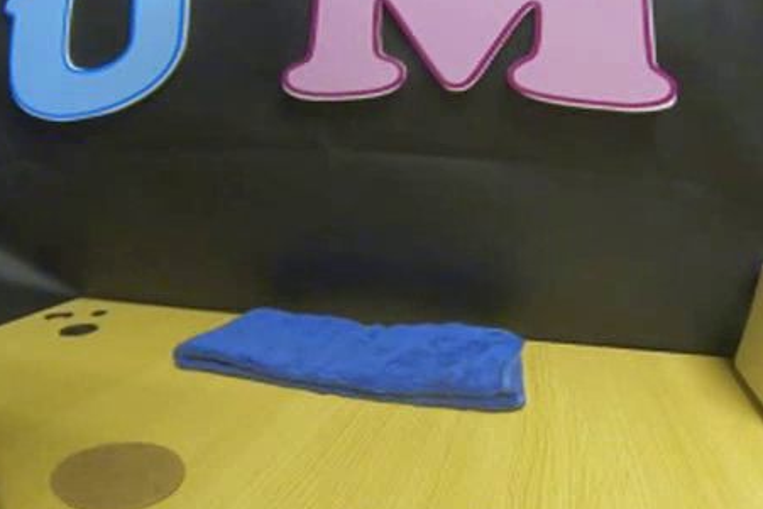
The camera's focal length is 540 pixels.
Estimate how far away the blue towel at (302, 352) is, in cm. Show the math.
True size ~ 34.1 cm
Edge pixels: (182, 343), (521, 371)
Size in the image = sqrt((521 - 182)**2 + (371 - 343)**2) = 340 px
Distance = focal length * true size / size in the image = 540 * 34.1 / 340 = 54.2 cm
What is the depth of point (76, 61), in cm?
46.7
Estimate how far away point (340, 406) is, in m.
0.467
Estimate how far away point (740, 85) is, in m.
0.414
